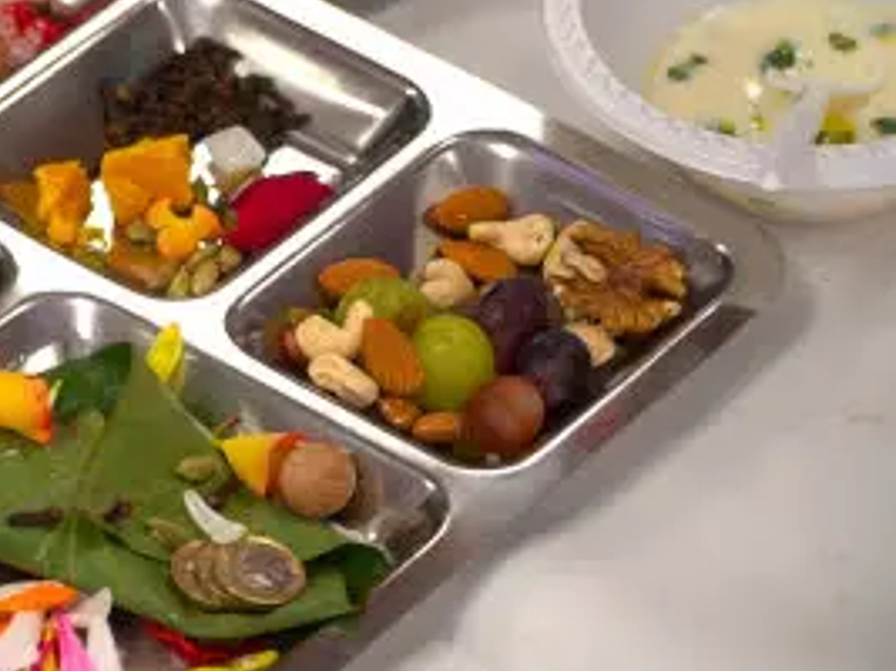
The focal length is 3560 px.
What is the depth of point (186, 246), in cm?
100.5
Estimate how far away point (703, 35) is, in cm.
103.5
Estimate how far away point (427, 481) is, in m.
0.924
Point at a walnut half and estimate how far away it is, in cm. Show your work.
Location: (619, 280)
Edges: (552, 256), (682, 306)
Span in pixels = √((682 − 552)² + (306 − 256)²) = 139 px
Actual span ≈ 3.8 cm
Distance from the camera = focal length × actual span ÷ span in pixels = 3560 × 3.8 ÷ 139 = 97.3 cm
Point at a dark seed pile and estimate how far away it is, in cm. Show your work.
Location: (196, 102)
Edges: (105, 102), (286, 98)
Span in pixels = √((286 − 105)² + (102 − 98)²) = 181 px
Actual span ≈ 5.4 cm
Distance from the camera = focal length × actual span ÷ span in pixels = 3560 × 5.4 ÷ 181 = 106.2 cm
